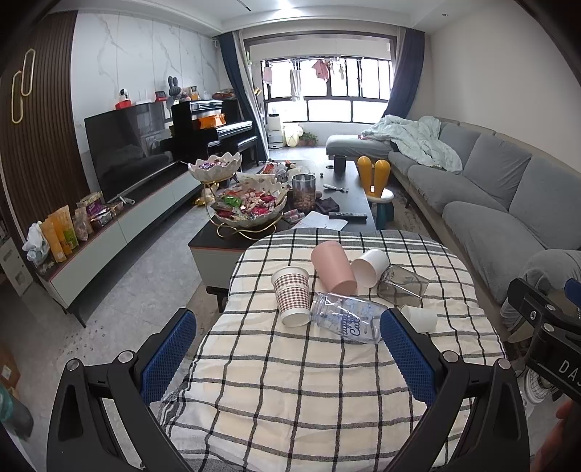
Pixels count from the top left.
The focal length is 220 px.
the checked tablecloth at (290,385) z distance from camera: 28.8 cm
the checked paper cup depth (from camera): 36.5 cm
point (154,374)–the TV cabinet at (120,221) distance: 157.3 cm
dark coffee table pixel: (350,196)
